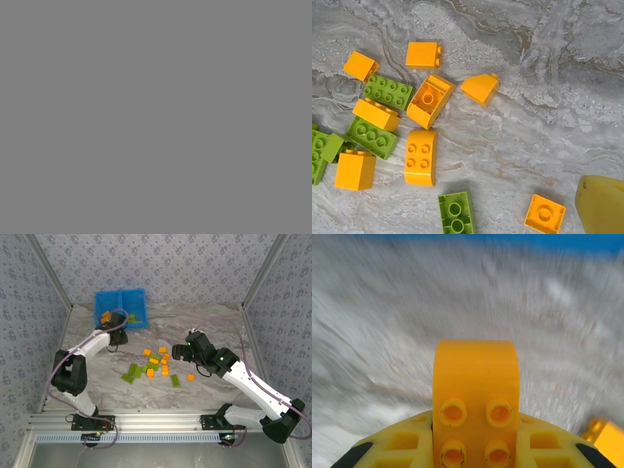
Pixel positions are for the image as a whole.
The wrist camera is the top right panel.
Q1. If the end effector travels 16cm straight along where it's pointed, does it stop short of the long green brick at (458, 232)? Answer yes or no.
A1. No.

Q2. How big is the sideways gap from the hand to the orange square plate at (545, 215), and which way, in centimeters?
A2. Right by 10.4cm.

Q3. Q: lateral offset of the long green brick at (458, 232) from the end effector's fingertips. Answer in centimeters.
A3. Right by 1.9cm.

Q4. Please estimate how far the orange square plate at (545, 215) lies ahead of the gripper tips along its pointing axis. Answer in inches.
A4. 4.8in.

